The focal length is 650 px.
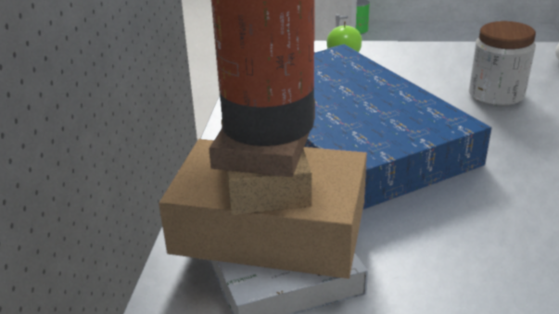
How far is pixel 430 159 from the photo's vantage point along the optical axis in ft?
2.590

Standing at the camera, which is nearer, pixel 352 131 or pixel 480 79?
pixel 352 131

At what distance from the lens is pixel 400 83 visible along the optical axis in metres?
0.927

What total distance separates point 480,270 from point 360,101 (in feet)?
0.973

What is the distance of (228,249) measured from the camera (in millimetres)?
639

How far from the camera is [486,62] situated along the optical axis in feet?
3.123

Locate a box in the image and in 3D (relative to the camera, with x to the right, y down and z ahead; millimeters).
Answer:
[272, 232], at (-7, 71, 615)

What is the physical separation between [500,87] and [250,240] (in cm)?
50.8

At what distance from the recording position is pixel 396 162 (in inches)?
30.01

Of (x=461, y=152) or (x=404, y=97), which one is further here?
(x=404, y=97)

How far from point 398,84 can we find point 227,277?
1.391 feet

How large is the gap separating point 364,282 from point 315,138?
0.221 meters

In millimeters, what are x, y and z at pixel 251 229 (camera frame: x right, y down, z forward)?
(-27, 69, 619)

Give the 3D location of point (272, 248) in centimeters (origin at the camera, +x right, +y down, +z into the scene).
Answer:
(-0.7, 8.9, 62.6)

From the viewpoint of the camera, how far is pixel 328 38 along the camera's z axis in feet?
3.678

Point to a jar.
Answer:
(502, 63)

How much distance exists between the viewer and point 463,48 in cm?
116.2

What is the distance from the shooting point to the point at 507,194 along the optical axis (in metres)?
0.793
